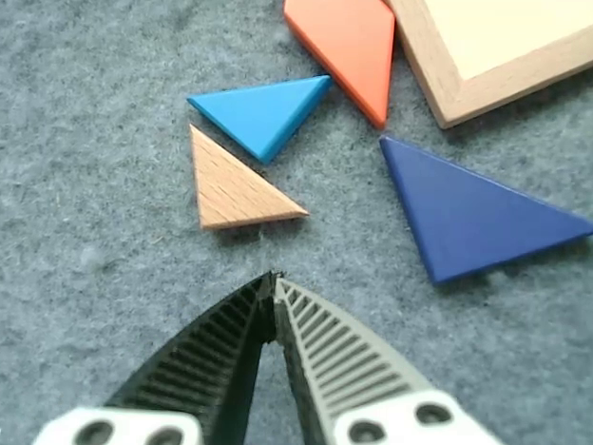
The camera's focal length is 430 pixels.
- how much further is the light blue triangle at (262, 111) than the point at (364, 402) from the cam
- 58 mm
- Let me check the distance from the bare wooden triangle at (233, 184) to the light blue triangle at (262, 111).
- 25 mm
- Range to the bare wooden triangle at (233, 184)?
- 134 mm
- So how far away from us is the point at (288, 128) in this picture?
- 135 mm
